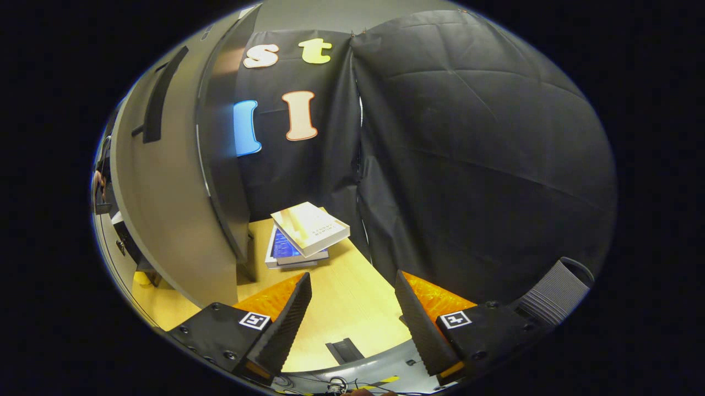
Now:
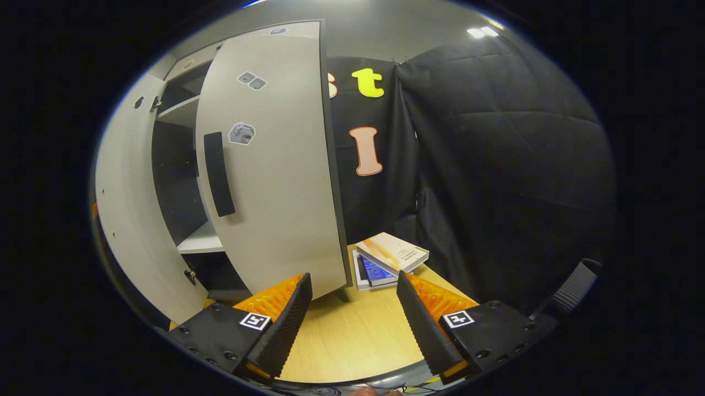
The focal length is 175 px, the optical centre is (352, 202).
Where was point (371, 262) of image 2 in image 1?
[283, 236]
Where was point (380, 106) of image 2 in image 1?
[323, 72]
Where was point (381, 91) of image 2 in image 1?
[327, 58]
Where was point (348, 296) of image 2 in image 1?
[254, 275]
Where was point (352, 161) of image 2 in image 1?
[283, 126]
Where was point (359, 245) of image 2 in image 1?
[274, 216]
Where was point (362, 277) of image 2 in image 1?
[271, 254]
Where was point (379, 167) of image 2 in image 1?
[313, 132]
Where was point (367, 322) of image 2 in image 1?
hidden
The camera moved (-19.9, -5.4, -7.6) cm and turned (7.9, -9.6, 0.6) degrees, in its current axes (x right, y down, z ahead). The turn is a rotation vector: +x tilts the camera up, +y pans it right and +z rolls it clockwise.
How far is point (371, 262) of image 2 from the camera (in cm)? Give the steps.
Same point in image 1: (283, 236)
Lens distortion: too large to triangulate
Estimated depth: about 61.5 cm
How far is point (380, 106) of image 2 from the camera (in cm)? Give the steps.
Same point in image 1: (323, 72)
Lens distortion: too large to triangulate
Estimated depth: about 87.1 cm
